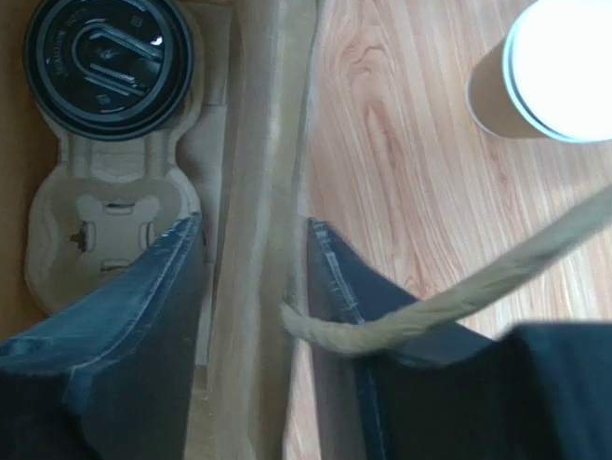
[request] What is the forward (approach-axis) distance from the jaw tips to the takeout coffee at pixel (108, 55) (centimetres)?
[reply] 16 cm.
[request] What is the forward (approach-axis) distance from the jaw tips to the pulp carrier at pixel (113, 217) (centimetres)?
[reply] 13 cm.
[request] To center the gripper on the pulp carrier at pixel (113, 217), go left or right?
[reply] Left.
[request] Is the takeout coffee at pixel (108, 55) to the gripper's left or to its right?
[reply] Left.
